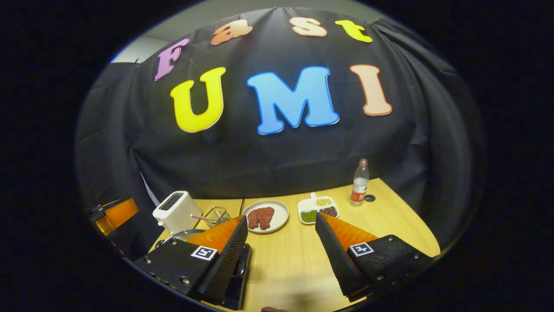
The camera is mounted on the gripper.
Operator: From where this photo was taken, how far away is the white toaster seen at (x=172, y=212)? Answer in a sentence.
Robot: The camera sees the white toaster seen at (x=172, y=212) at a depth of 0.384m.
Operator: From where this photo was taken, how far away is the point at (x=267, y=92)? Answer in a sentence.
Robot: Judging by eye, the point at (x=267, y=92) is 0.499m from the camera.
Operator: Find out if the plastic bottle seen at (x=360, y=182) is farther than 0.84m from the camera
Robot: nope
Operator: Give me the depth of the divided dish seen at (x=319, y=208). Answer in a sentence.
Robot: The distance between the lens and the divided dish seen at (x=319, y=208) is 0.537m.
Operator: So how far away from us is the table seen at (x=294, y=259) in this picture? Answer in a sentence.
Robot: The estimated depth of the table seen at (x=294, y=259) from the camera is 0.330m.
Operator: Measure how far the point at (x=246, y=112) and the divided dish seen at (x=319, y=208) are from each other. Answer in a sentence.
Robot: The segment joining the point at (x=246, y=112) and the divided dish seen at (x=319, y=208) has a length of 0.548m.
